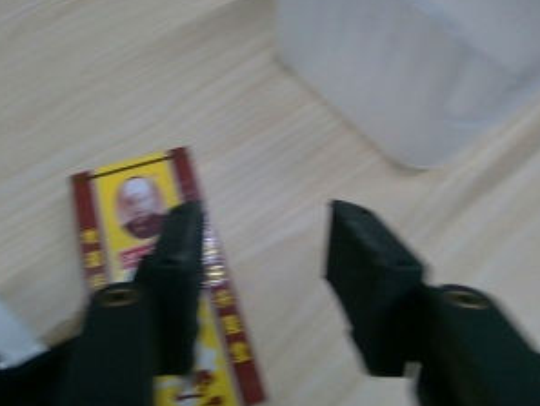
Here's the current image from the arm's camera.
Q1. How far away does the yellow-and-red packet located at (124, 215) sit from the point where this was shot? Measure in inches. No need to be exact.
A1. 7 inches.

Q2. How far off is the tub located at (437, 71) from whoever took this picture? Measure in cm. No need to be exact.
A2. 16 centimetres.

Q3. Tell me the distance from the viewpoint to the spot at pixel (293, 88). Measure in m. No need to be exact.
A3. 0.25 metres.

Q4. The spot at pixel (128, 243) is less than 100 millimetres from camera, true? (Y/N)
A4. N.

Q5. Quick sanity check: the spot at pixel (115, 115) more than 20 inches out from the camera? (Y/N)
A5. N.

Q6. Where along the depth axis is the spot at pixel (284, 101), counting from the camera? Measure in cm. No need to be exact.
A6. 24 centimetres.

